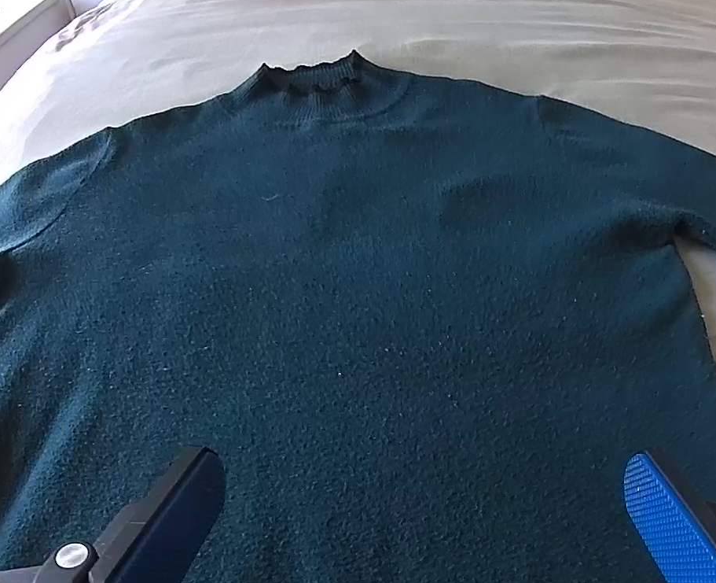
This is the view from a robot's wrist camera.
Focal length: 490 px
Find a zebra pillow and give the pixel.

no zebra pillow in this image

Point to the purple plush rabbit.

not in the image

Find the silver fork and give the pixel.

not in this picture

